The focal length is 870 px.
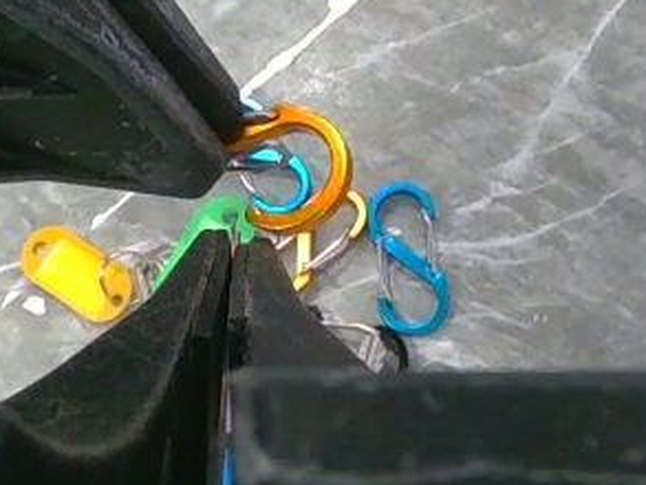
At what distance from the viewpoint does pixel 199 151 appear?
142mm

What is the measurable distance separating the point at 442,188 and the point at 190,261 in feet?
0.607

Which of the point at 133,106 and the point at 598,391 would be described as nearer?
the point at 598,391

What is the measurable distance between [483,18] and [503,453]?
30.2 centimetres

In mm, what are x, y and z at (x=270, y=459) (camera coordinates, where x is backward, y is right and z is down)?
(-33, -2, 8)

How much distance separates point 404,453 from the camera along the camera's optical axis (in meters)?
0.033

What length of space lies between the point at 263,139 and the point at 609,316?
16.2cm

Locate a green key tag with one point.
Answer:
(217,219)

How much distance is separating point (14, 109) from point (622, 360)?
20.7cm

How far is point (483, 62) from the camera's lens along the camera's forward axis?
31.2cm

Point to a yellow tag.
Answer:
(73, 274)

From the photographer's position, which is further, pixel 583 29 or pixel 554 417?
pixel 583 29

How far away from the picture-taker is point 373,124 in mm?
312

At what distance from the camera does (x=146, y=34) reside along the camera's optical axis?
0.410 ft

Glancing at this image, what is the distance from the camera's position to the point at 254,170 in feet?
1.023

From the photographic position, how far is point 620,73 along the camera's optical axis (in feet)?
0.990

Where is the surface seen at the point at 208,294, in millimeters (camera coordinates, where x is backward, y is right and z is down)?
(-112, -15, 6)

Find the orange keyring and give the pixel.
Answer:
[303,159]

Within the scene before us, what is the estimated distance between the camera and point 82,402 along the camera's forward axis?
0.077m

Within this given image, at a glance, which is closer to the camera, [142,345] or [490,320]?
[142,345]
